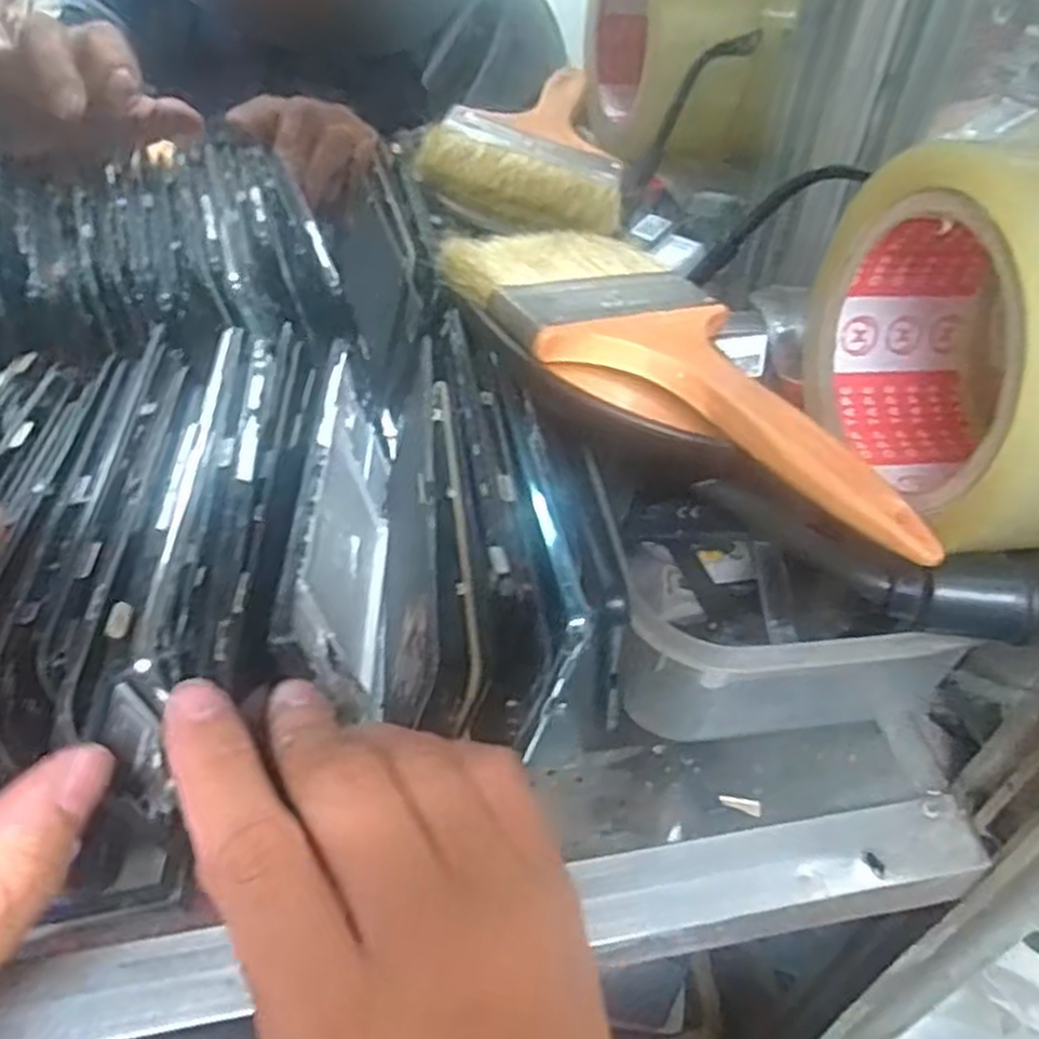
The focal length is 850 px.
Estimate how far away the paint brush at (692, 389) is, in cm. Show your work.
Edge pixels: (448, 237), (945, 554)
True span parallel to the image plane ≈ 19.1 cm
Apparent span = sqrt((945 - 448)^2 + (554 - 237)^2) = 589 px
Depth = focal length * true span / apparent span = 850 * 19.1 / 589 = 27.6 cm
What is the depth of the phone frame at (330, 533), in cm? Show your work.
Edge pixels: (342, 346), (328, 691)
True span parallel to the image plane ≈ 12.8 cm
Apparent span = sqrt((342 - 328)^2 + (691 - 346)^2) = 345 px
Depth = focal length * true span / apparent span = 850 * 12.8 / 345 = 31.5 cm
